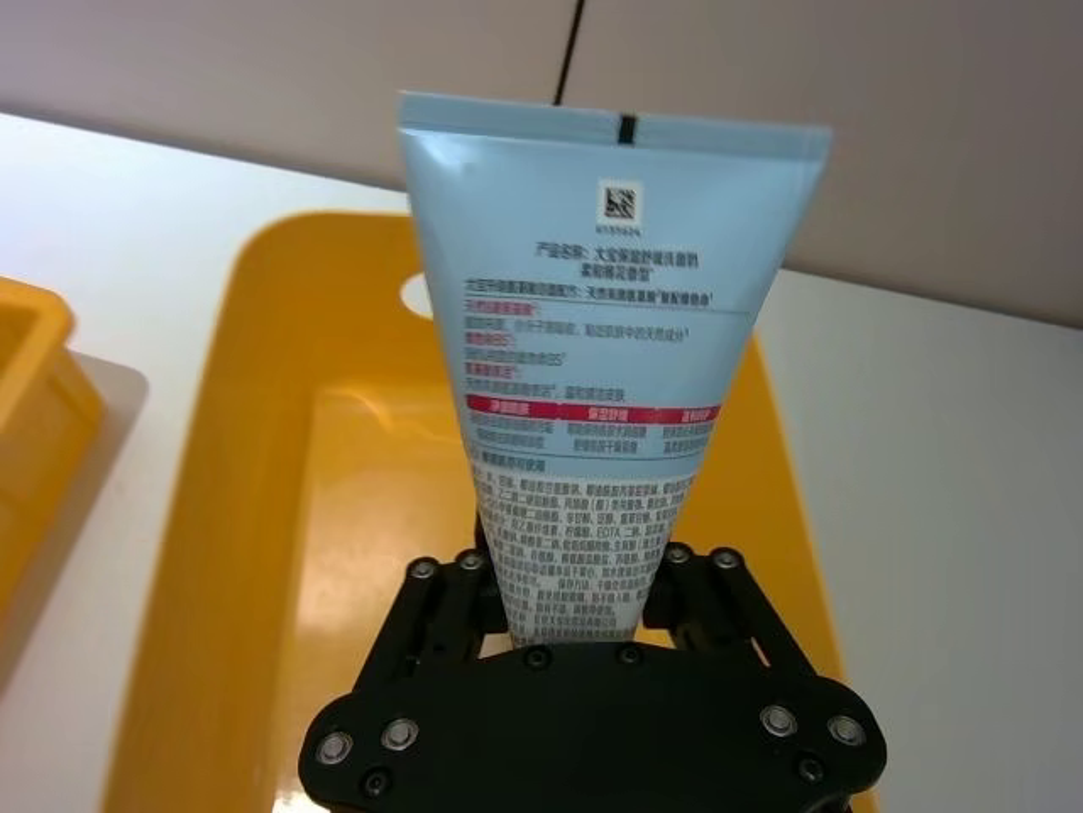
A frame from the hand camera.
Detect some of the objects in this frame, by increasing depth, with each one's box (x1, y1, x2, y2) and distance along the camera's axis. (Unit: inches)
1. yellow plastic bin: [0, 278, 102, 622], 10.6 in
2. yellow plastic bin: [103, 213, 843, 813], 13.0 in

